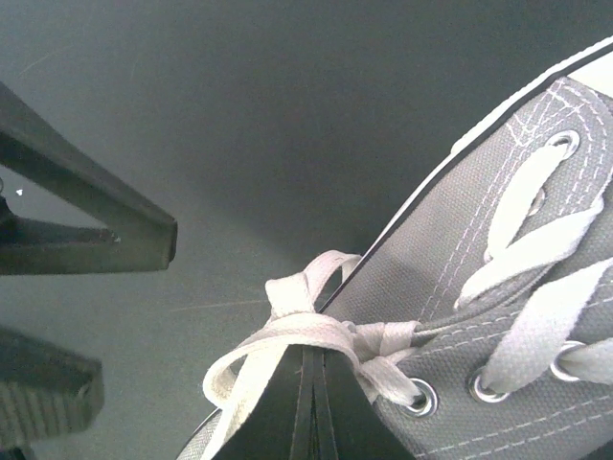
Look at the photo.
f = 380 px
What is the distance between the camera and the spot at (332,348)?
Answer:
8 cm
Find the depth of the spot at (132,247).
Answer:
10 cm
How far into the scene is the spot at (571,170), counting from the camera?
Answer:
9 cm
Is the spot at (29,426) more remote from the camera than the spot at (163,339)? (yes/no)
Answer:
No
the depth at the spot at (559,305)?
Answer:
7 cm
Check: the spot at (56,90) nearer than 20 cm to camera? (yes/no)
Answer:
No
